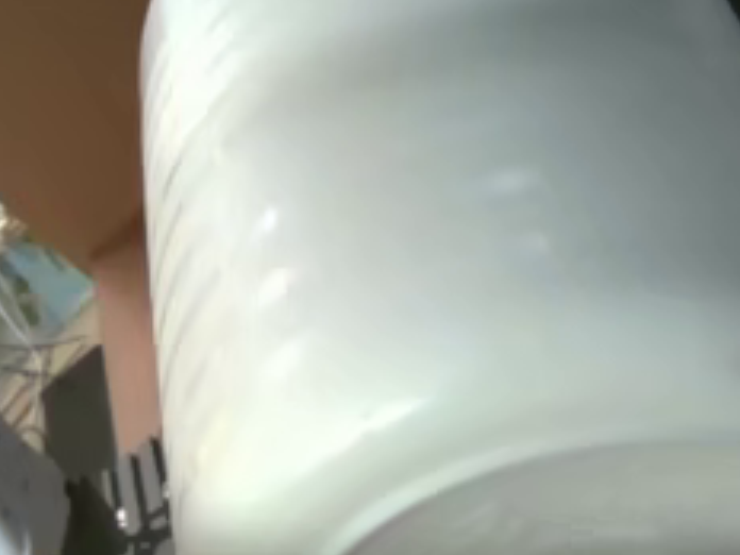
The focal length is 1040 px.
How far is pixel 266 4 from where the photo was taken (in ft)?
0.297

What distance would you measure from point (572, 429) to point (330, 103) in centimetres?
3.2

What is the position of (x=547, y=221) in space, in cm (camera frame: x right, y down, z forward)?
(1.1, -0.4, 6.8)

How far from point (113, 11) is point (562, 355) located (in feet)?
2.835

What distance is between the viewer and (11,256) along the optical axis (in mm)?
2612

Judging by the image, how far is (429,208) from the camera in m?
0.070

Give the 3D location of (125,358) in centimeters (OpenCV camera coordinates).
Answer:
(-20.5, 6.8, 86.5)

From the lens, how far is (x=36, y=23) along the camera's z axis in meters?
0.856

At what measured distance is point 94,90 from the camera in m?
0.908

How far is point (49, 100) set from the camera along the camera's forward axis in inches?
35.56

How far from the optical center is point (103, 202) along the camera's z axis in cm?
98.7

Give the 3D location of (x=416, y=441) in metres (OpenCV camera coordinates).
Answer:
(0.003, 0.010, 0.062)

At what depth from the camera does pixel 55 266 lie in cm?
265.4

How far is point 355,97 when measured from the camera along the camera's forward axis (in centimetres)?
7.8
